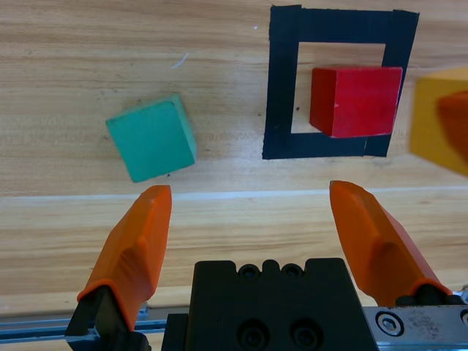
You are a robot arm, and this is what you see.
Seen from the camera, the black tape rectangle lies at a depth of 8.2 in.
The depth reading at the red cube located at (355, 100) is 6.6 in.
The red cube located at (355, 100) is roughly 2.1 in across.
